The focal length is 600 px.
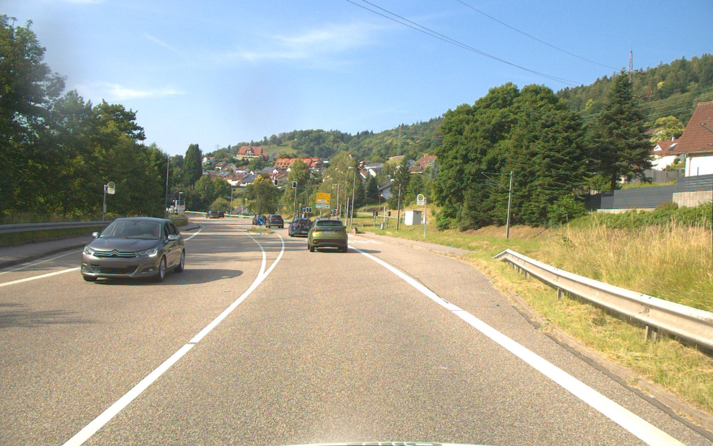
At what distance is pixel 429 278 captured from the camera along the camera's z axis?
16121mm

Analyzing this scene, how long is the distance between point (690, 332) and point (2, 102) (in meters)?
30.2

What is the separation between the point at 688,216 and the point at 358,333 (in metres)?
44.5

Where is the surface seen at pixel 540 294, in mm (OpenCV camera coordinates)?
(3224, 1303, 10852)

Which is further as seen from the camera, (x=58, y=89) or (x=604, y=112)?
(x=604, y=112)

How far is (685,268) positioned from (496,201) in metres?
68.3

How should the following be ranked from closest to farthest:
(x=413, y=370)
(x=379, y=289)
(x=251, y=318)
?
1. (x=413, y=370)
2. (x=251, y=318)
3. (x=379, y=289)

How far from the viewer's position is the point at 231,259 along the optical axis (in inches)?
851

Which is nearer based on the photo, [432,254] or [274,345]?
[274,345]

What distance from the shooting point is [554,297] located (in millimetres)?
10762

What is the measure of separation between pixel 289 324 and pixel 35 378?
3723 millimetres

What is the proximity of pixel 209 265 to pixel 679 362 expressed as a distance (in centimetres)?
1536

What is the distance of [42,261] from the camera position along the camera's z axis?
19.4 meters

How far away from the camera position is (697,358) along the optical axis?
225 inches

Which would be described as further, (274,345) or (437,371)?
(274,345)

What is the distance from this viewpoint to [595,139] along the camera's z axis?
69.7 metres

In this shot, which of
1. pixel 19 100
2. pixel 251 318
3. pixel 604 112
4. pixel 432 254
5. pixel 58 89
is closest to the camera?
pixel 251 318

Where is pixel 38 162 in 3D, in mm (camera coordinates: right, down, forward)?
(-20286, -3366, 37521)

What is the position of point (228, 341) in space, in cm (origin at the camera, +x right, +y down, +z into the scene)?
(-171, 149, 769)

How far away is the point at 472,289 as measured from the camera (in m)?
13.7

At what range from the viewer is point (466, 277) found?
1684cm

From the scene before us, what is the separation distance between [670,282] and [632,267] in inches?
88.5

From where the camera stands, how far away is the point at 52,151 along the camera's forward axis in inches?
1346
